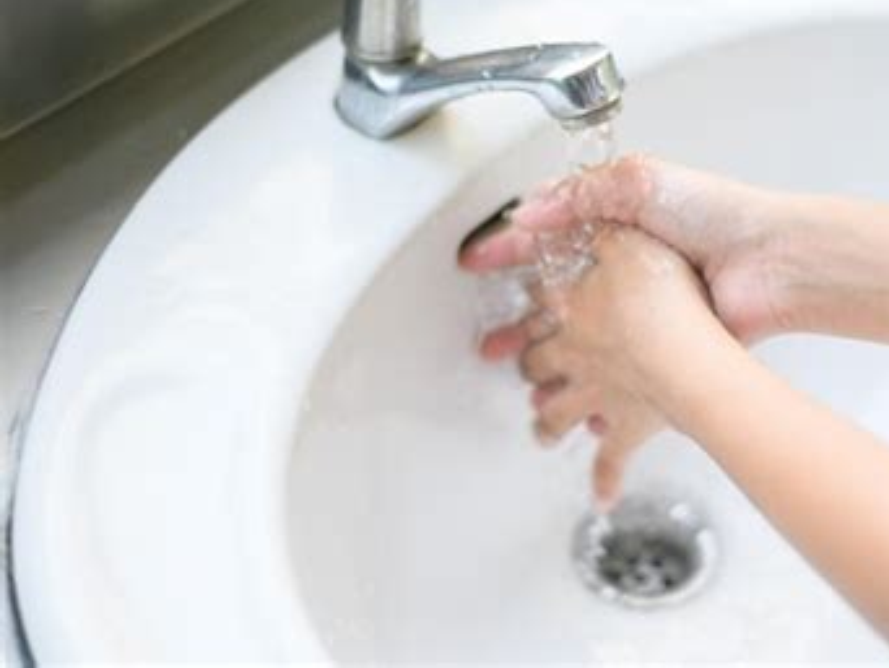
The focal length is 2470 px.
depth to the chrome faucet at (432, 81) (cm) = 100
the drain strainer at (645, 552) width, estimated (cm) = 6
